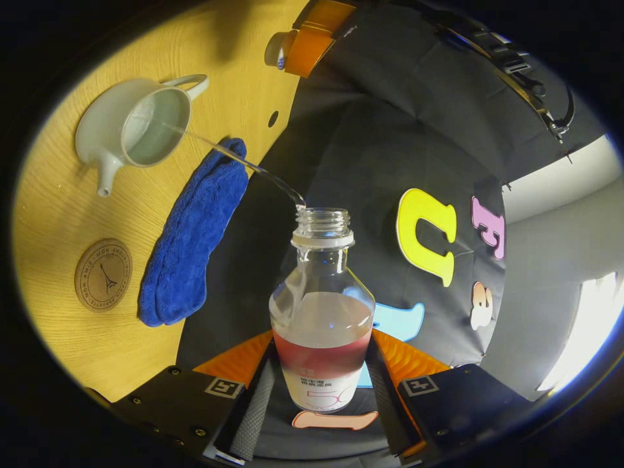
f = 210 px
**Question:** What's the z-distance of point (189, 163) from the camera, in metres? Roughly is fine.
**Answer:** 0.24 m

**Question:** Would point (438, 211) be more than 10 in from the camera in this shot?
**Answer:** yes

